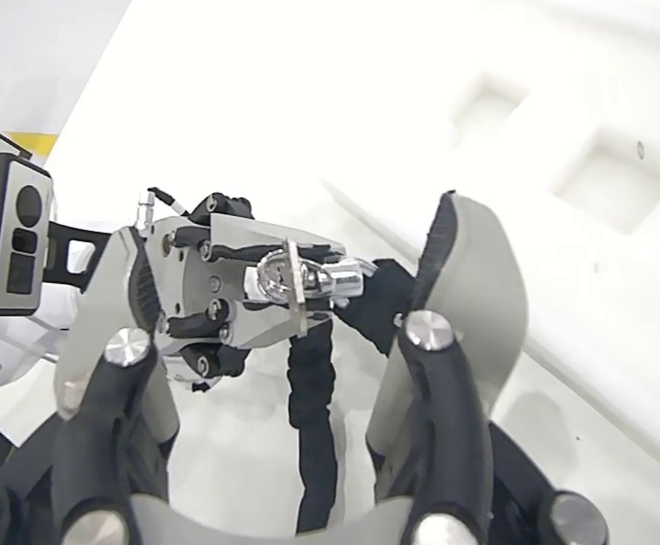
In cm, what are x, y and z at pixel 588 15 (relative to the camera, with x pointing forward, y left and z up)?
(28.5, -16.4, 16.3)

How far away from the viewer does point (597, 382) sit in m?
0.23

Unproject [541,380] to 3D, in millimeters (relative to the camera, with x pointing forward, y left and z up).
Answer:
(277, -119, -61)

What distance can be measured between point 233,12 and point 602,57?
400mm

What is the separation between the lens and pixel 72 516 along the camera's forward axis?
6.3 centimetres

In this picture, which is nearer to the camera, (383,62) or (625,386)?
(625,386)

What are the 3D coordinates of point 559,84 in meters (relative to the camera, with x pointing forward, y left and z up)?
(0.286, -0.142, 0.117)

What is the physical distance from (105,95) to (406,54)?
0.41 metres

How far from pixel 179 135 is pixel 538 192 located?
1.180 feet

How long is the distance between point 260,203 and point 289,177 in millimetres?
33

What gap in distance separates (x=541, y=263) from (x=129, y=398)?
0.773ft

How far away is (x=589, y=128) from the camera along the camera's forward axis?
271mm

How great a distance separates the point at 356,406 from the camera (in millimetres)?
315

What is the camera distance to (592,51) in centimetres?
28.1

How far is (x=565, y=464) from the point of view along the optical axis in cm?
26.2

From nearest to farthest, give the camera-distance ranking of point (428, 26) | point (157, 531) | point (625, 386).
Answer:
point (157, 531) < point (625, 386) < point (428, 26)

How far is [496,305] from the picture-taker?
99 mm

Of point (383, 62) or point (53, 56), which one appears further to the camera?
point (53, 56)

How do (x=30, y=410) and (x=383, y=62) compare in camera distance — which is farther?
(x=30, y=410)

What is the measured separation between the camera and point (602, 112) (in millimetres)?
270

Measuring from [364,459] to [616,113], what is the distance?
0.840 feet

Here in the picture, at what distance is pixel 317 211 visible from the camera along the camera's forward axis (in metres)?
0.37

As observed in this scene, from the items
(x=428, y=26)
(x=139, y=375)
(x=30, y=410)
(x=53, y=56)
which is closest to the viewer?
(x=139, y=375)
